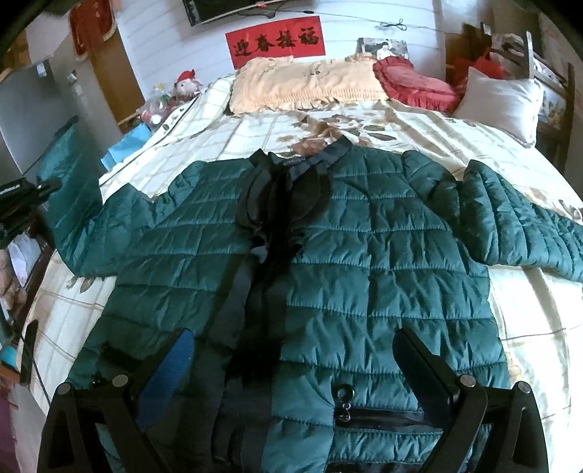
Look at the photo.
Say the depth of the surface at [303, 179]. ~31.0cm
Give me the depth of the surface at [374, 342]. ~15.4cm
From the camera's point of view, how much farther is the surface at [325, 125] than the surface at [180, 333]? ~38.4cm
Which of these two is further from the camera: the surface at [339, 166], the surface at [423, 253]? the surface at [339, 166]
